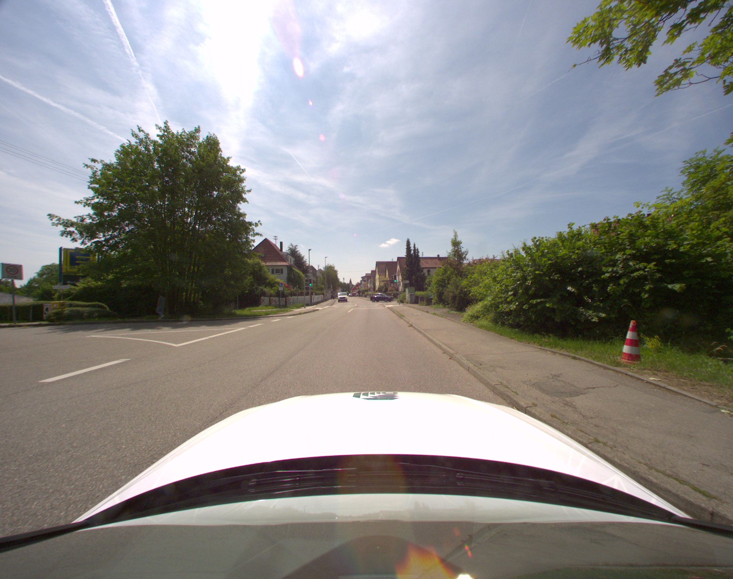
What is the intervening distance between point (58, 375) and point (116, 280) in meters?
19.6

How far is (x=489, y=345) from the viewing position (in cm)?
667

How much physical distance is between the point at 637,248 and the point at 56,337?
1955 cm

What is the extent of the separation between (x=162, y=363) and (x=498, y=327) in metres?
9.15

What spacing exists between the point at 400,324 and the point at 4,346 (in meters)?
13.8

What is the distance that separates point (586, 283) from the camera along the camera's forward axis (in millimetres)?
7723

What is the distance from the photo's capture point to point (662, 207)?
32.7 ft

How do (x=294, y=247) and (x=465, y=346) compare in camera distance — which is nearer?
(x=465, y=346)

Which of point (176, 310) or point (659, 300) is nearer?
point (659, 300)

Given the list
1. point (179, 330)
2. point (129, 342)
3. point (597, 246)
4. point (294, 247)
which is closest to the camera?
point (597, 246)

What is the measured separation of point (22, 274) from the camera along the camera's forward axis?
16.0 meters

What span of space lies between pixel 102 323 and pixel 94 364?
41.4 feet

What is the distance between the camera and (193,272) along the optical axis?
2305 centimetres

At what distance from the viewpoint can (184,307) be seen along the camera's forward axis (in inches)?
851

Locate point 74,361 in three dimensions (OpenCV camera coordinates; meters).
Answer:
(-7.19, 1.76, 6.63)

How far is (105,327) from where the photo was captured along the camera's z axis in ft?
44.6

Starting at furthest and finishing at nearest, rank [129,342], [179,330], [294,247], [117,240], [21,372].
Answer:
[294,247] > [117,240] > [179,330] > [129,342] > [21,372]

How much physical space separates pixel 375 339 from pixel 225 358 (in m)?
4.27

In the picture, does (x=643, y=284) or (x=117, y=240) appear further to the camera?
(x=117, y=240)

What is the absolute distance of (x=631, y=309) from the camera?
653cm

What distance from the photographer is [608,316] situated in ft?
22.1

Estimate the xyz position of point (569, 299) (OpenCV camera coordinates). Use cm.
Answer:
(546, 31, 756)

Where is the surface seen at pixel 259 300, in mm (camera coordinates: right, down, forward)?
(-16844, 1824, 41026)
